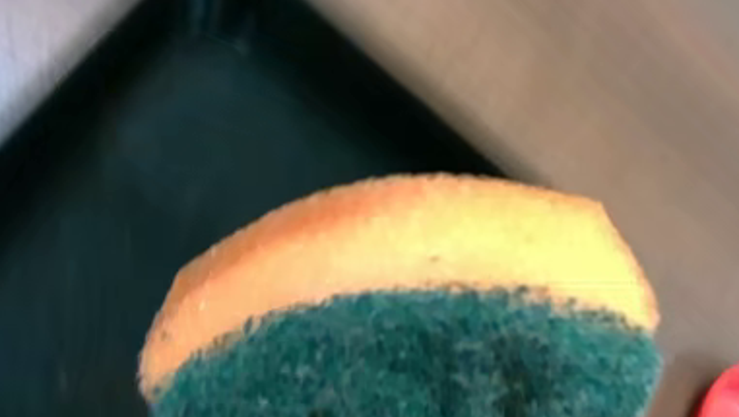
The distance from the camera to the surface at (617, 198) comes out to 32.8 centimeters.
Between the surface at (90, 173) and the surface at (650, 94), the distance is 30.3 centimeters.
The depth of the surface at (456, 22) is 30.2 centimeters.
